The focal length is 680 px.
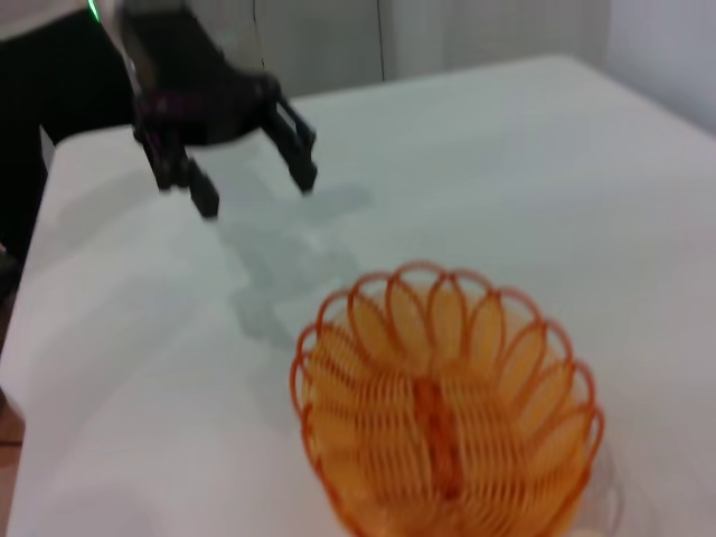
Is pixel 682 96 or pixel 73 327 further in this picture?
pixel 682 96

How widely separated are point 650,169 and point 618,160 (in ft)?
0.094

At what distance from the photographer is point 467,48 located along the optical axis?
147.2 centimetres

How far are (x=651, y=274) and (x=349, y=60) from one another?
5.504 ft

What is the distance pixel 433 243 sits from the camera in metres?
0.505

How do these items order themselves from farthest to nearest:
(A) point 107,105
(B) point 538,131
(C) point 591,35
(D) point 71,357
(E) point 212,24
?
(E) point 212,24 > (A) point 107,105 > (C) point 591,35 > (B) point 538,131 > (D) point 71,357

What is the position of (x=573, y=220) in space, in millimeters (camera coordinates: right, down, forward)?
(160, -38, 524)

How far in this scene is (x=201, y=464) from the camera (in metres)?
0.344

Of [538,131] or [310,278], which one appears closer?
[310,278]

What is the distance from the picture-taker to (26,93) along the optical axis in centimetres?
121.6

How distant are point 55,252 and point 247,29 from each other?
1.477 metres

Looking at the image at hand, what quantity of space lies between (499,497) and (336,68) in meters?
1.861

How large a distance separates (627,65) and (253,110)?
530 millimetres

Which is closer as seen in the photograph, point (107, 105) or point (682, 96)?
point (682, 96)

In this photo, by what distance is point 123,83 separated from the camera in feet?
4.321

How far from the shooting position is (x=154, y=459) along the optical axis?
0.348 m

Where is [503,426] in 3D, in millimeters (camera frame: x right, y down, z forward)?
(63, 71, 310)

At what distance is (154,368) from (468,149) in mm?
360

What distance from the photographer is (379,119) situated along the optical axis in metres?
0.702

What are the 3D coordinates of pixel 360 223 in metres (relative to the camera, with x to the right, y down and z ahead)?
(-0.004, -0.037, 0.535)

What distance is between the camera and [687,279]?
0.458 metres

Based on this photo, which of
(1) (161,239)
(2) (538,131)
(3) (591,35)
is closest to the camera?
(1) (161,239)

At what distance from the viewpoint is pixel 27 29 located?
1.184m
